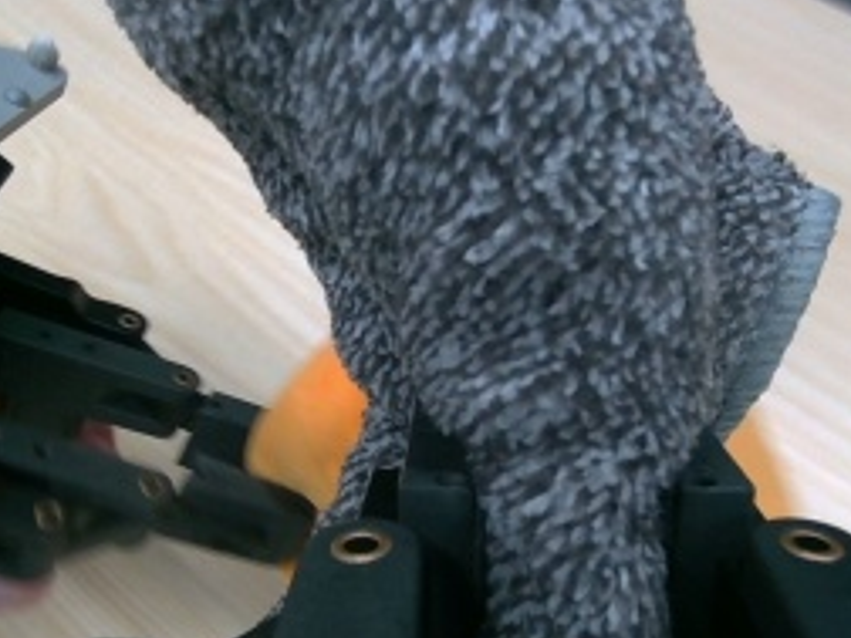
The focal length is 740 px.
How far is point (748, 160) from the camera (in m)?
0.094
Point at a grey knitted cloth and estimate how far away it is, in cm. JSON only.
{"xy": [525, 197], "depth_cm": 7.1}
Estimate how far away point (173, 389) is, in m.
0.190
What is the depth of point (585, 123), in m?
0.071
